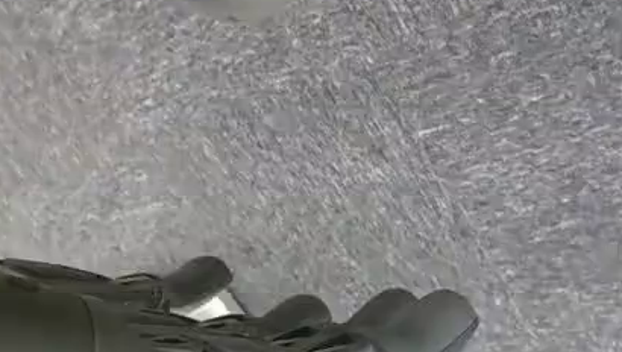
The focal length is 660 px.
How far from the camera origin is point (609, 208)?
0.795m

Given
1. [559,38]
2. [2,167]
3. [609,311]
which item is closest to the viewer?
[559,38]

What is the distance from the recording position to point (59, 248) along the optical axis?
1.459 metres

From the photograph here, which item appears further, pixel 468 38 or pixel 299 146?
pixel 299 146

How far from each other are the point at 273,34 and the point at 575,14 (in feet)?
1.197

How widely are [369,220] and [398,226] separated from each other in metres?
0.045

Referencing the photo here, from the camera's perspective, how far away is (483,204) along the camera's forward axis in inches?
34.36

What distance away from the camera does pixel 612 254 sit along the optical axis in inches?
32.83

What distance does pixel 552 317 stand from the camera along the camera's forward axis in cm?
94.4

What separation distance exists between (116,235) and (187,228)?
0.692 ft

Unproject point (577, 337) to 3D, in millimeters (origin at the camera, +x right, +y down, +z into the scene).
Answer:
(378, 230, 947)

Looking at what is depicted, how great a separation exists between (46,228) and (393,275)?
32.03 inches

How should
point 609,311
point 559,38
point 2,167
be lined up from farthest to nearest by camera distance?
point 2,167 → point 609,311 → point 559,38

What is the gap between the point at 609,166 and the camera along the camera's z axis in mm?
761

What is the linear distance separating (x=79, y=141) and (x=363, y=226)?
547 millimetres

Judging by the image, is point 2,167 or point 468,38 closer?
point 468,38

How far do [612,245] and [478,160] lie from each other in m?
0.195

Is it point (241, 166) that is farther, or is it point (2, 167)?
point (2, 167)

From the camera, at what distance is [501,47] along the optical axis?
727 mm

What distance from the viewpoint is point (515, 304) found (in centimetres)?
96.0

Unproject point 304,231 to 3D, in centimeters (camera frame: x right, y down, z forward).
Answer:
(-1.2, 8.9, 106.5)

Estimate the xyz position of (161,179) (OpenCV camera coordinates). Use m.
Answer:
(-0.261, 0.006, 1.144)

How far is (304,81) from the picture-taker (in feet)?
2.861
